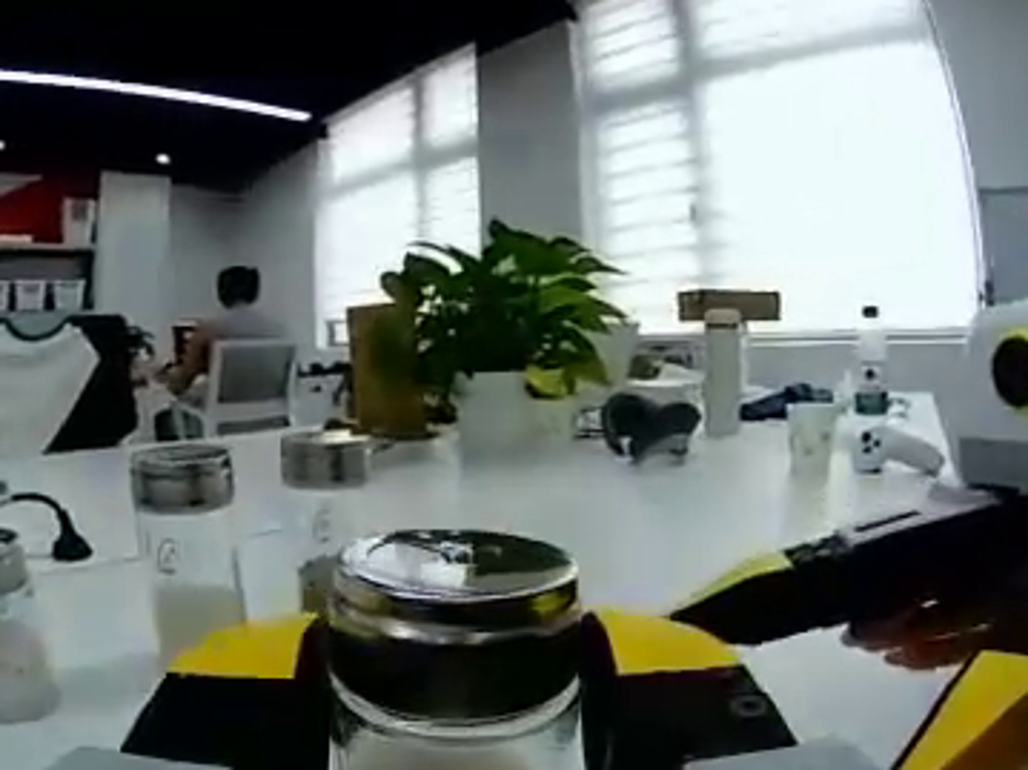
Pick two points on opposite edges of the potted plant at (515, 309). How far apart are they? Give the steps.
Physical span ≈ 33.8 cm
Opposite edges: (420, 385), (589, 252)
Apparent span = √((589 - 420)² + (385 - 252)²) = 215 px
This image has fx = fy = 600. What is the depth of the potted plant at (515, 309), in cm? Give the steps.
Distance from the camera = focal length × physical span / apparent span = 600 × 33.8 / 215 = 94.3 cm
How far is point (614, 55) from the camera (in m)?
2.548
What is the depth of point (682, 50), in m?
2.284
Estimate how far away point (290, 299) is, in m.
4.670
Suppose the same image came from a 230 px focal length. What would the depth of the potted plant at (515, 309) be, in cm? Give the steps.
Distance from the camera = focal length × physical span / apparent span = 230 × 33.8 / 215 = 36.2 cm
